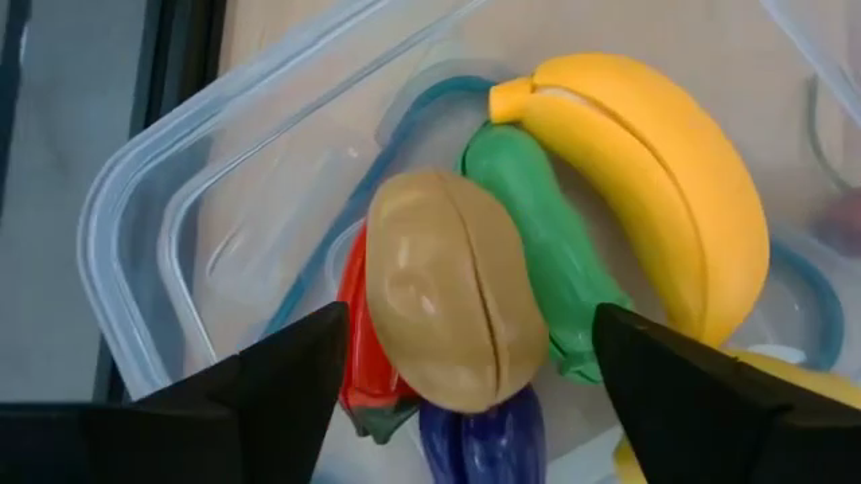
Input: Does moving the yellow banana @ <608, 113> to the image centre require decreasing its x-coordinate?
Output: yes
Input: If the robot exchanged the positions of the tan potato and the yellow banana, would the yellow banana appear on the right or left of the tan potato?
Output: left
Input: If someone meant to list the red pepper @ <378, 398> and the tupperware from right to left but mistakenly went left to right, which would they name first, the tupperware or the red pepper @ <378, 398>?
Output: the tupperware
Input: If the box drawn around the tupperware is expanded until it covers the tan potato too, which vertical edge of the box stays where it was, the right or left one?
Output: left
Input: Suppose a sound pulse were emitted from the camera. Which would it hit sooner, the tupperware or the tan potato?
Output: the tan potato
